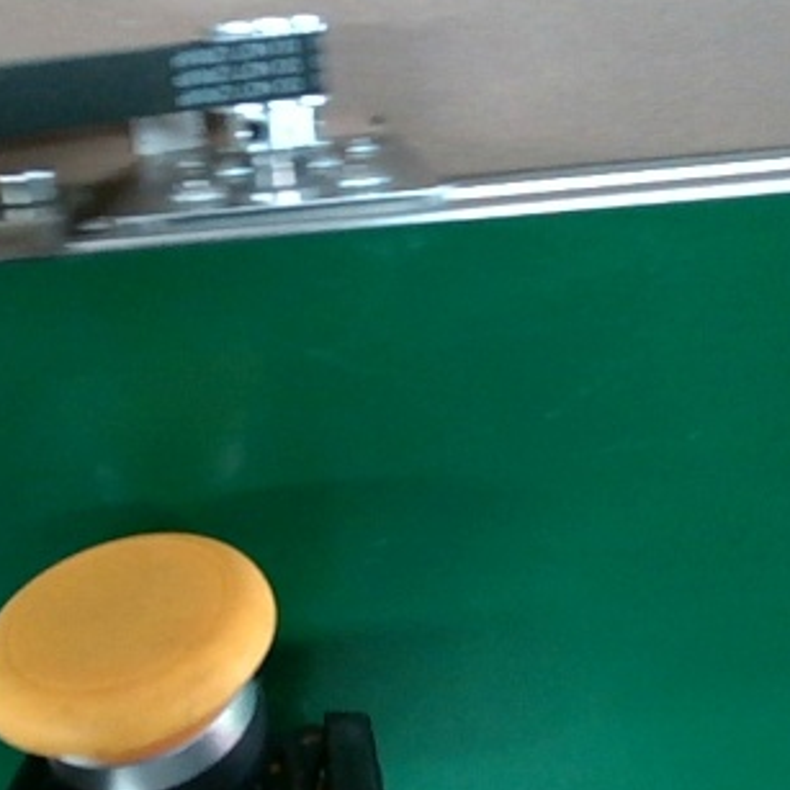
- From this photo, how wide is the yellow button at (x=117, y=654)?
- about 4 cm
